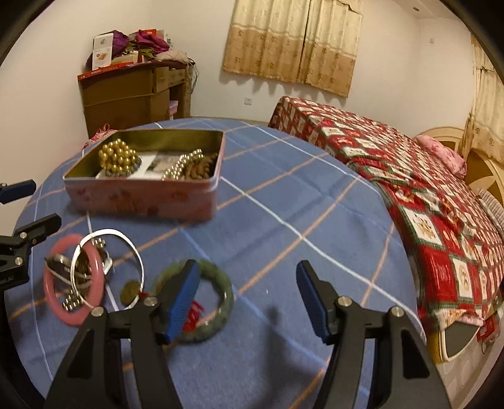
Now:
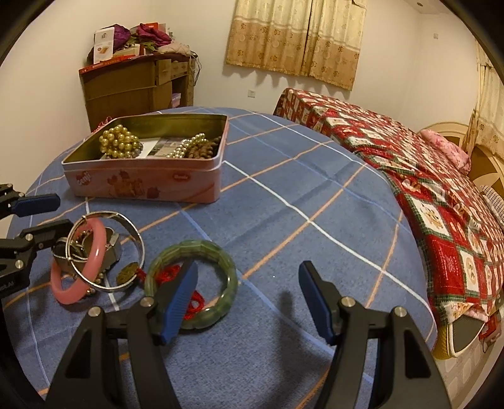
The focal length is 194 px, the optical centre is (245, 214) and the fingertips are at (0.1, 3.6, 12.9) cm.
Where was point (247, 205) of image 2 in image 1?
[242, 223]
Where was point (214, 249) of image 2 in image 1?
[211, 266]
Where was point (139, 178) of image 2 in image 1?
[139, 196]
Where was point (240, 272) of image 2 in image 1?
[236, 287]
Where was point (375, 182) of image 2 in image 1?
[368, 195]
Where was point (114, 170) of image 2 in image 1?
[115, 188]
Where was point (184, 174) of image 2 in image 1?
[182, 193]
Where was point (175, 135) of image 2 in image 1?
[173, 148]
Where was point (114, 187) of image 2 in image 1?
[115, 204]
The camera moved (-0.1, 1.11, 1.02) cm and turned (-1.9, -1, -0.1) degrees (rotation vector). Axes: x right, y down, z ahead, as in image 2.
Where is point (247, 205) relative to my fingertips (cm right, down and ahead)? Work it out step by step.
In image 1: (242, 223)
Lens distortion: too large to triangulate
Depth ≈ 19.4 cm
Right of the camera = (x − centre x) × depth ÷ focal length = (247 − 245) × 19.4 ÷ 194 = 0.2 cm
Down from the camera = (y − centre y) × depth ÷ focal length = (205 − 214) × 19.4 ÷ 194 = -0.9 cm
From the fingertips = (right, down, depth) − fingertips = (0.2, -0.9, 19.4) − (0.1, 3.6, 12.9) = (0.1, -4.5, 6.5) cm
Is that point where the fingertips would close? no
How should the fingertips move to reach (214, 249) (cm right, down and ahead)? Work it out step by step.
In image 1: (211, 266)
Lens distortion: too large to triangulate
Depth ≈ 13.8 cm
Right of the camera = (x − centre x) × depth ÷ focal length = (214 − 245) × 13.8 ÷ 194 = -2.2 cm
Down from the camera = (y − centre y) × depth ÷ focal length = (249 − 214) × 13.8 ÷ 194 = 2.5 cm
From the fingertips = (right, down, depth) − fingertips = (-2.2, 2.5, 13.8) − (0.1, 3.6, 12.9) = (-2.3, -1.1, 0.9) cm
Is that point where the fingertips would close? maybe
